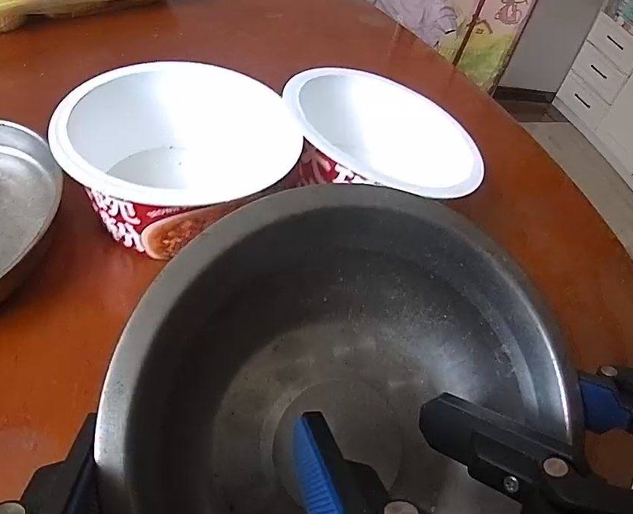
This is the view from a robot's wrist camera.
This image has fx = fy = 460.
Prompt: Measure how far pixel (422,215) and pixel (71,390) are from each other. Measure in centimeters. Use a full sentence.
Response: As the crow flies, pixel (422,215) to pixel (71,390) is 13.9 cm.

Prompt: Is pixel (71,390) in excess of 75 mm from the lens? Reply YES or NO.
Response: YES

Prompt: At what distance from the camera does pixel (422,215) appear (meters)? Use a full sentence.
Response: Pixel (422,215) has a depth from the camera of 0.140 m.

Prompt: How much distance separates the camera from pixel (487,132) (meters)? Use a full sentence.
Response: Along the camera's viewing axis, pixel (487,132) is 0.386 m out.

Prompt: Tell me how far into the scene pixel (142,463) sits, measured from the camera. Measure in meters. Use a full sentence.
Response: The estimated depth of pixel (142,463) from the camera is 0.094 m.

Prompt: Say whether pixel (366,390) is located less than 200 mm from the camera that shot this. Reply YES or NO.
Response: YES

